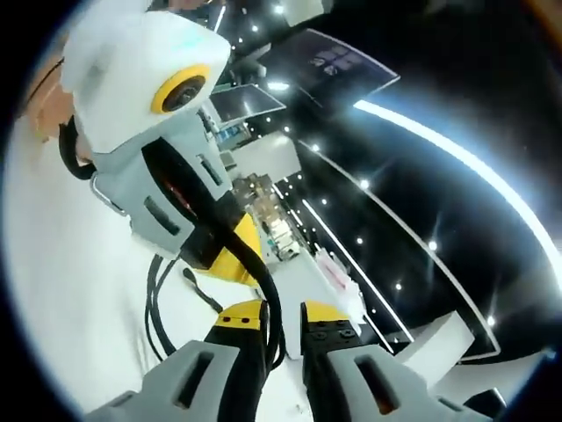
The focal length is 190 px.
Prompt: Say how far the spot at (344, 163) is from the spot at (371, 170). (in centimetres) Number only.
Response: 79.0

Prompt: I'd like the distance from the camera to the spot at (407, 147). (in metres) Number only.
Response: 2.113

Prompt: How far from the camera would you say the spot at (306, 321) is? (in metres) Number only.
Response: 0.081

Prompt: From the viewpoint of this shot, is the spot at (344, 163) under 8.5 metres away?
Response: yes

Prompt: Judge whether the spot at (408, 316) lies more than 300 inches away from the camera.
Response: no

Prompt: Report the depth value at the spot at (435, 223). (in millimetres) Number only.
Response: 2093

